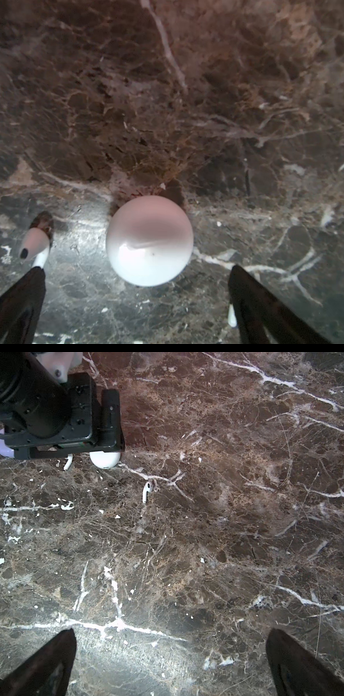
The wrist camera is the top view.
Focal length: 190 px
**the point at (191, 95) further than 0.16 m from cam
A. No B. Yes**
A. No

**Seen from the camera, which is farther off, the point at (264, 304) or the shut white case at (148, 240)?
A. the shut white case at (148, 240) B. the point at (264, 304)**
A. the shut white case at (148, 240)

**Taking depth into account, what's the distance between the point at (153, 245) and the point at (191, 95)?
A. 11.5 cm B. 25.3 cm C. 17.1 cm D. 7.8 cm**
D. 7.8 cm

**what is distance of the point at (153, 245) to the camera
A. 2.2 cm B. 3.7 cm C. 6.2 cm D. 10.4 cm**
D. 10.4 cm

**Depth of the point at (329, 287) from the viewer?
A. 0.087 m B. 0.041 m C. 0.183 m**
C. 0.183 m

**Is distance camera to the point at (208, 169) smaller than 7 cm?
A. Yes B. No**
B. No

